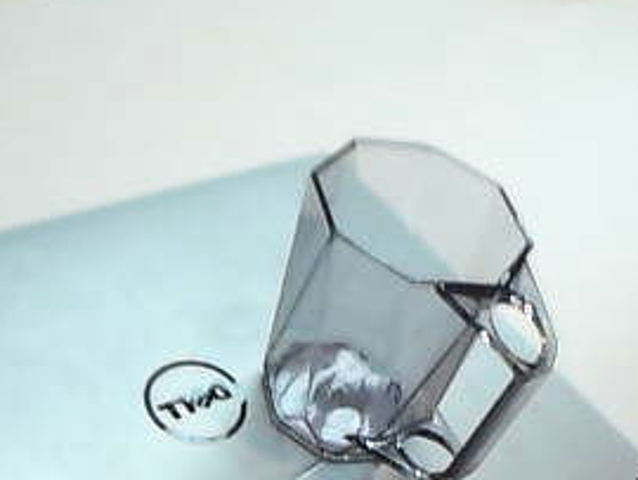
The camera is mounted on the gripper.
Looking at this photo directly, which side of the picture is the cup on, left or right? Return JSON.
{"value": "right"}
Would the cup be in the half of this photo touching the neighbouring image if the neighbour went on the left? Return JSON.
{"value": "no"}
